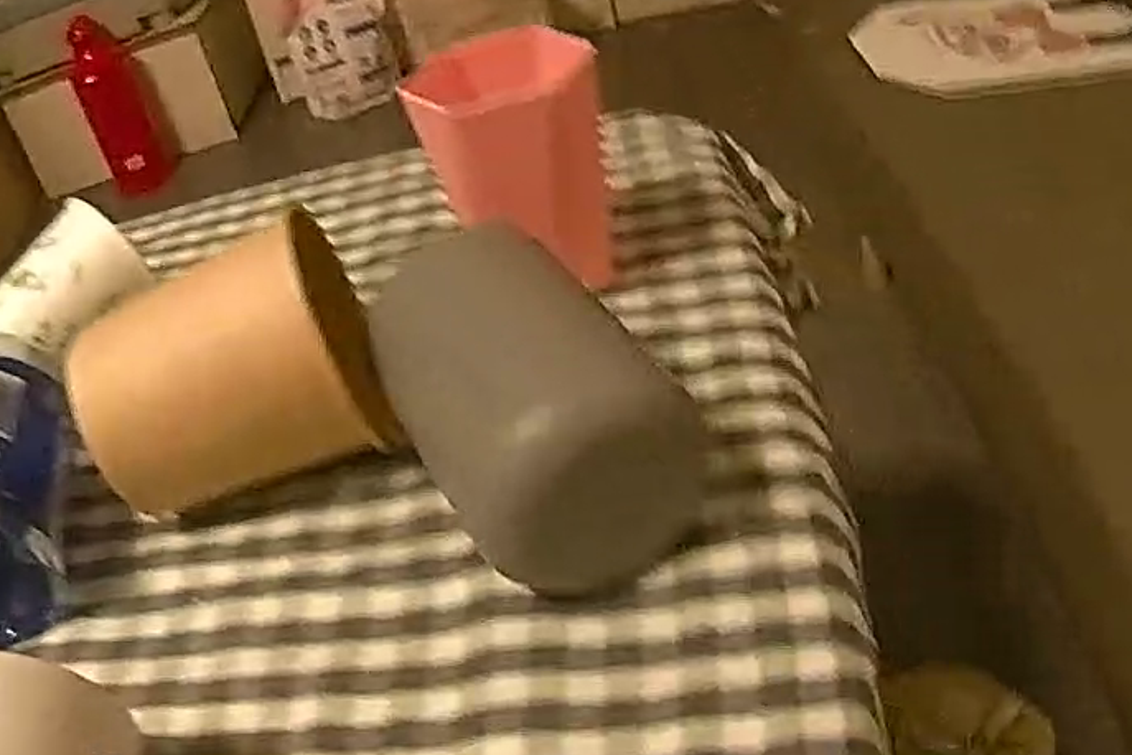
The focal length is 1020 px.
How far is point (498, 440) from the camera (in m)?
0.255
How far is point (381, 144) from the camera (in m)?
1.738
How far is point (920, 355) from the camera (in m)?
1.065
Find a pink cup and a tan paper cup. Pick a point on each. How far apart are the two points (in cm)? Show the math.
Pink cup: pixel (505, 109), depth ≈ 31.7 cm
Tan paper cup: pixel (229, 378), depth ≈ 29.8 cm
Offset across the image ≈ 12.3 cm
Depth offset = 31.7 - 29.8 = 1.9 cm
Straight-line distance = √(offset across the image² + depth offset²) = √(12.3² + 1.9²) = 12.4 cm
